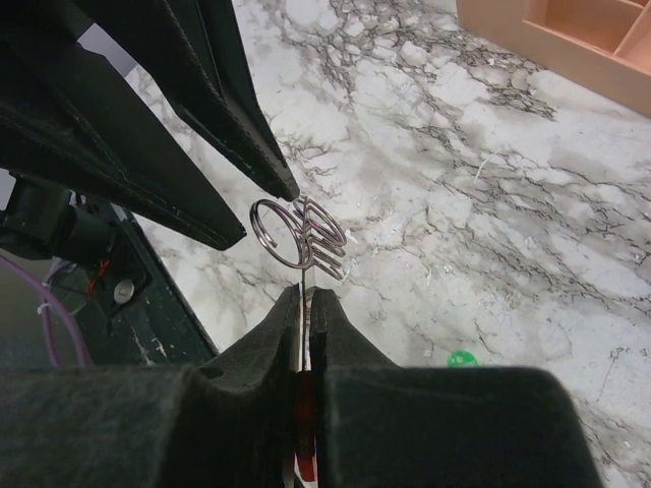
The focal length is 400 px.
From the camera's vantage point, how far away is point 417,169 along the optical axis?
38.5cm

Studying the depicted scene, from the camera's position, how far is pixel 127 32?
0.077m

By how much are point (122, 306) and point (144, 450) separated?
0.495m

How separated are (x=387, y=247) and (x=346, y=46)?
0.260 meters

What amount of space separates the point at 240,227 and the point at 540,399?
4.24 inches

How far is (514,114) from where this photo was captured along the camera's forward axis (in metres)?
0.366

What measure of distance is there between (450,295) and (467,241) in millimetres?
49

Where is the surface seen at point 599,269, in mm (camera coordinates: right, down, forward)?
(207, 18, 301)

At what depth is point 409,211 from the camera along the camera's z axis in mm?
373

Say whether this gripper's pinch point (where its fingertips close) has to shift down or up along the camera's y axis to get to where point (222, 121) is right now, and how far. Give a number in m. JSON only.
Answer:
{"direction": "up", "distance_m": 0.048}

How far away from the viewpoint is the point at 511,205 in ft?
1.116

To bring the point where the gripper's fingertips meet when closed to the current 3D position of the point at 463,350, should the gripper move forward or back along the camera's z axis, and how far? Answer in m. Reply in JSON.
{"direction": "forward", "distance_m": 0.169}

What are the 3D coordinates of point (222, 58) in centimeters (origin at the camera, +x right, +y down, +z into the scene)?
(-3.0, -5.3, 11.3)

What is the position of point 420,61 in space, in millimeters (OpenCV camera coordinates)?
(99, -197, 424)

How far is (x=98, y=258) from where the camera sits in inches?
19.19

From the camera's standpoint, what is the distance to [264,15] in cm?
54.7

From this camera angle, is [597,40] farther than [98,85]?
Yes

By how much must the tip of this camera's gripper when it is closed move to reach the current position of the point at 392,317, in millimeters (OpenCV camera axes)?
(63, 44, 198)

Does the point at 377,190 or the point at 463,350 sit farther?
the point at 377,190

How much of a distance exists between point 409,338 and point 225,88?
277 millimetres

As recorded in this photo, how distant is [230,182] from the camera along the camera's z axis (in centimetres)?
46.9

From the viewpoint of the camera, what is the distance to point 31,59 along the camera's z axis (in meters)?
0.090

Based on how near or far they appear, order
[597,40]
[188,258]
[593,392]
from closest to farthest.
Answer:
[593,392]
[597,40]
[188,258]

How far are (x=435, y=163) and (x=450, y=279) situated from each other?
114mm

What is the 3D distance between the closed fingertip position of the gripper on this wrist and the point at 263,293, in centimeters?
26.2

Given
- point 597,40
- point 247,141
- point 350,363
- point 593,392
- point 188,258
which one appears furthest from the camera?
point 188,258

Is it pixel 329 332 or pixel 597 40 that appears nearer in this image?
pixel 329 332
